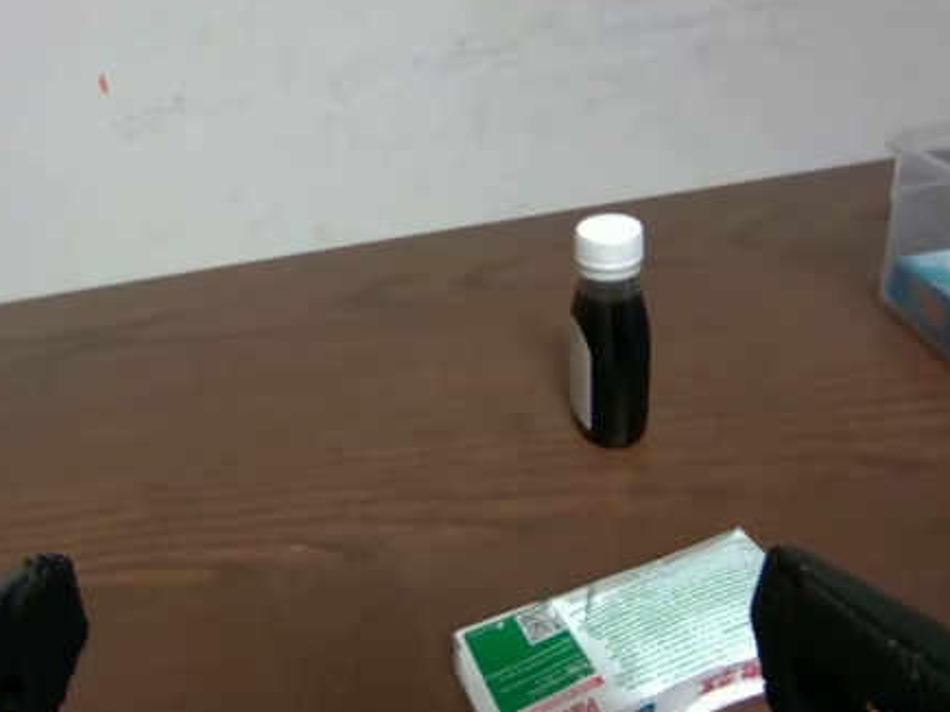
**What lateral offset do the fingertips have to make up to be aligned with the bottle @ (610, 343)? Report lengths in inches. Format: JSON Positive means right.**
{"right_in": 3.9}

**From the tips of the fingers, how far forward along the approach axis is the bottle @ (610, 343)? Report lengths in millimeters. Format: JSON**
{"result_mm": 223}

